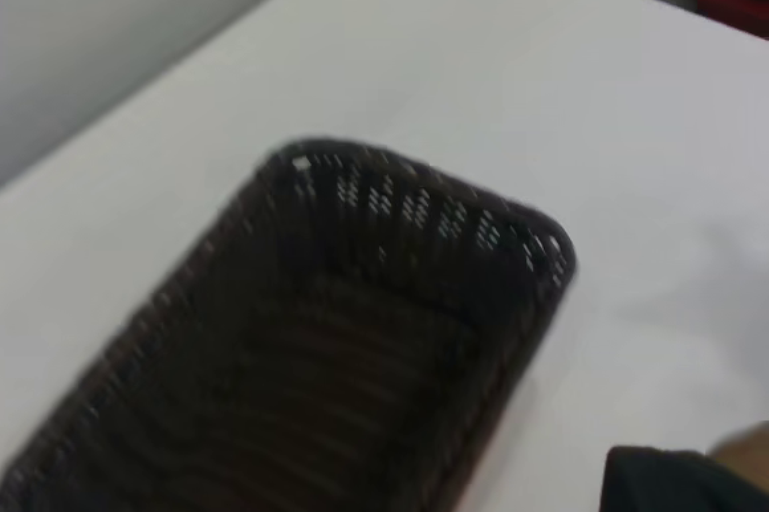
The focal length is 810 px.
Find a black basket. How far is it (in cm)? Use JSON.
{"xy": [255, 466], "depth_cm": 49.6}
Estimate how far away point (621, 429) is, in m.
0.543
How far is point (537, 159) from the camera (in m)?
0.688
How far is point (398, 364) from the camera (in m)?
0.535
